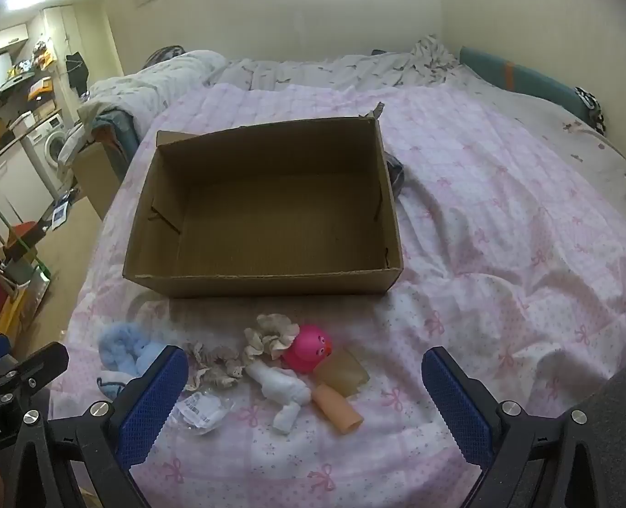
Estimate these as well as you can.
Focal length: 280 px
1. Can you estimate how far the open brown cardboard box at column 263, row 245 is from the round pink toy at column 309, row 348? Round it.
approx. 16 centimetres
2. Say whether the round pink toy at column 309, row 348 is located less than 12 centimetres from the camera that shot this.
no
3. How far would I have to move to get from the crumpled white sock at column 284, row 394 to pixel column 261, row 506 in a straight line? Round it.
approx. 10 centimetres
